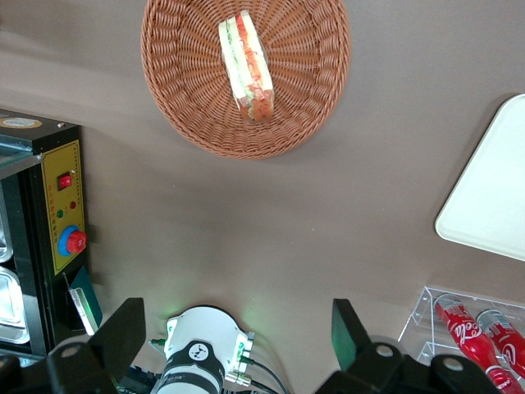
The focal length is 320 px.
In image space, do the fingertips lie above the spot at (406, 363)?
yes
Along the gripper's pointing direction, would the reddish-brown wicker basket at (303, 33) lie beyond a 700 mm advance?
no
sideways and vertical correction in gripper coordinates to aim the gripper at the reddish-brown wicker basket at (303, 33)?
right 71 mm, up 244 mm
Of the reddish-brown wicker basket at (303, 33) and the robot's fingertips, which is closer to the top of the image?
the reddish-brown wicker basket at (303, 33)
